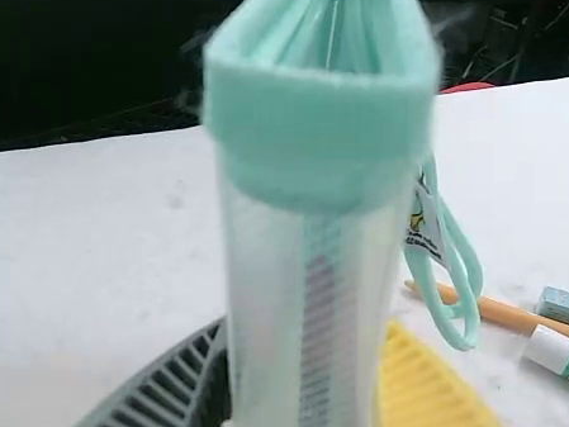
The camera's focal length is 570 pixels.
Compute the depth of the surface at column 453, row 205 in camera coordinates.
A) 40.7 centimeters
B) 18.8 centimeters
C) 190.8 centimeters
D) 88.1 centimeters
A
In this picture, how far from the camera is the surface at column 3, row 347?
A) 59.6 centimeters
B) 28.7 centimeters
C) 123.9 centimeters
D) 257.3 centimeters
B
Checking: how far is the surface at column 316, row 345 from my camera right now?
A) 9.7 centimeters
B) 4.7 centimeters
A
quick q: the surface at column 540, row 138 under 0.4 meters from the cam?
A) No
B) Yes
A
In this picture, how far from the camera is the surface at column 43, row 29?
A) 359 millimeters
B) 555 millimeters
B
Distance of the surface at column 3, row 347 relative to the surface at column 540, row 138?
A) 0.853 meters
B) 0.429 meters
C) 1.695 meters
B
